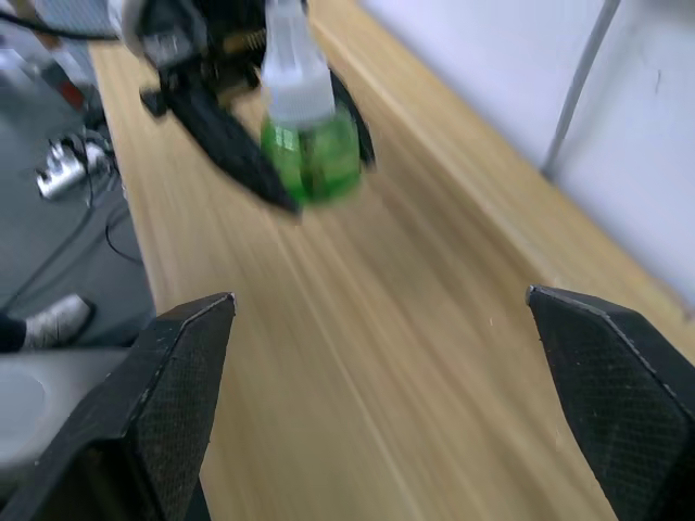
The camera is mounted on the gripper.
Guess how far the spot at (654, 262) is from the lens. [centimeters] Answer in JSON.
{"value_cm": 25.8}

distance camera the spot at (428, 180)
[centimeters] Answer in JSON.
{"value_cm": 31.6}

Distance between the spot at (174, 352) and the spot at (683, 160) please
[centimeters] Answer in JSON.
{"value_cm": 25.5}

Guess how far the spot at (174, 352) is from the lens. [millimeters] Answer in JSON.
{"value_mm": 70}

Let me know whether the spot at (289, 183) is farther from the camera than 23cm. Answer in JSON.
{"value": false}

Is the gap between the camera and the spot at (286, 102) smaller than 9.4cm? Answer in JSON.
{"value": false}

